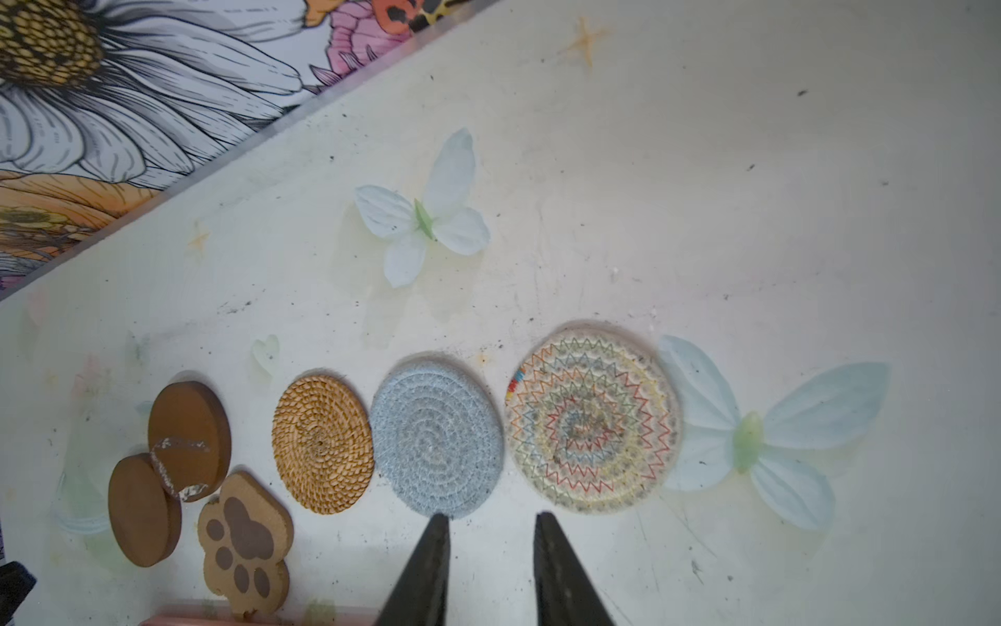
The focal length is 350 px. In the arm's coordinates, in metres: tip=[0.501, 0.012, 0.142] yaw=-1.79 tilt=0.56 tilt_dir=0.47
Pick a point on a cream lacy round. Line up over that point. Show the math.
Cream lacy round: pixel (593, 423)
Going straight down, the gripper lands at: (565, 407)
Error right in the image: about 0.017 m
Error up in the image: about -0.007 m
Image right, in the arm's axes = (cos(yaw), sin(yaw)) = (cos(-1.79), sin(-1.79)) = (-0.217, -0.976)
Image up, in the arm's axes = (-sin(yaw), cos(yaw)) = (0.976, -0.217)
Move = error right * image right + error up * image up = 0.017 * (-0.217, -0.976) + (-0.007) * (0.976, -0.217) = (-0.011, -0.015) m
New position = tip + move = (0.501, 0.012) + (-0.011, -0.015) = (0.490, -0.003) m
Distance to move = sqrt((-0.011)^2 + (-0.015)^2) = 0.019 m
Lined up already (within 0.02 m)? 0.019 < 0.02, so yes
